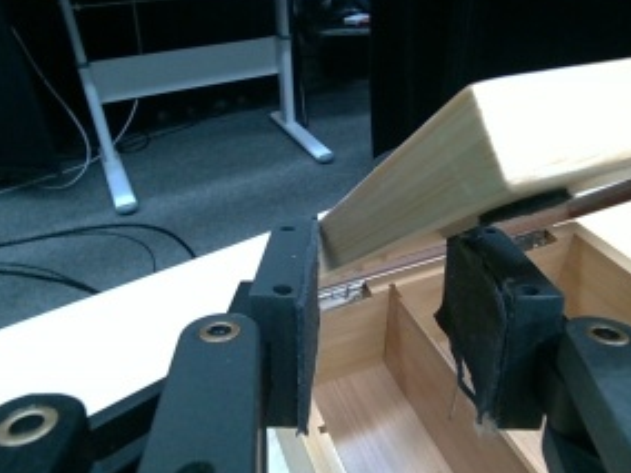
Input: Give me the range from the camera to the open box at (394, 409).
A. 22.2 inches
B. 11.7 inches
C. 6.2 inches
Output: B
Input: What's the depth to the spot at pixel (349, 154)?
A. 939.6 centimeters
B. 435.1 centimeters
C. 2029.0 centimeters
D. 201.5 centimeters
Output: D
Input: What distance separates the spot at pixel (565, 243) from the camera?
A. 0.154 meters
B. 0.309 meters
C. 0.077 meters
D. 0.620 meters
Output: B
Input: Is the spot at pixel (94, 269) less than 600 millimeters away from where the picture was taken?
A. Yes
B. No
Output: B
